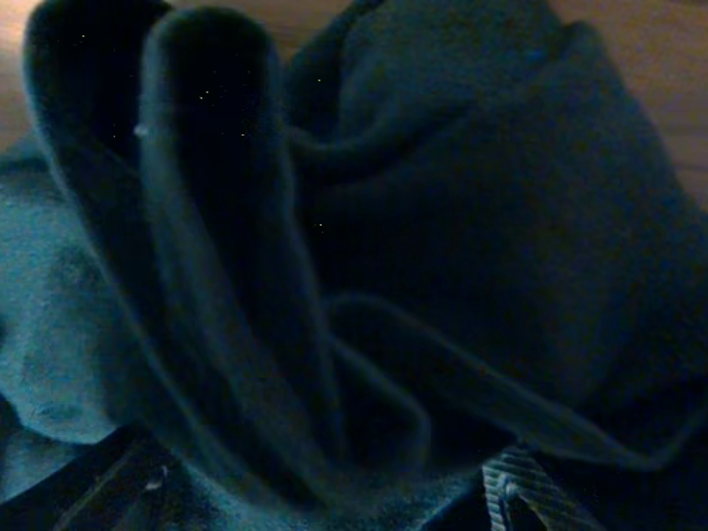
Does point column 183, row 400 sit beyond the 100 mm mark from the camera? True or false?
False.
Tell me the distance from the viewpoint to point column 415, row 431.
Roughly 81 mm.
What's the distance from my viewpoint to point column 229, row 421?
Roughly 74 mm.
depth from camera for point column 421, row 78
Roughly 78 mm.
